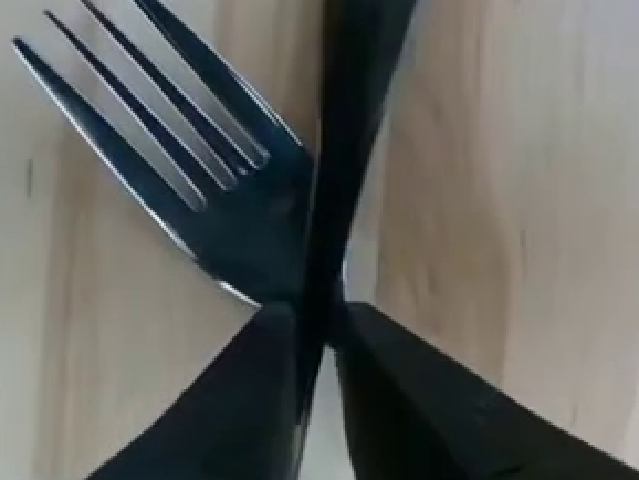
Taking depth into account, the narrow dark strip near (376, 23) and the fork near (250, 226) are 33 mm apart.
The distance from pixel (427, 425) to pixel (147, 326) is 54 mm.
The camera's distance to the fork near (250, 226) comes out to 104 mm.
Along the camera's viewing axis, the narrow dark strip near (376, 23) is 95 mm out.
Between pixel (564, 78) and pixel (427, 425), the one more in the foreground is pixel (427, 425).
The estimated distance from pixel (635, 450) to pixel (80, 233) is 95 mm.
The camera depth at pixel (147, 326) is 111 mm.
The camera depth at pixel (635, 450) is 122 mm.
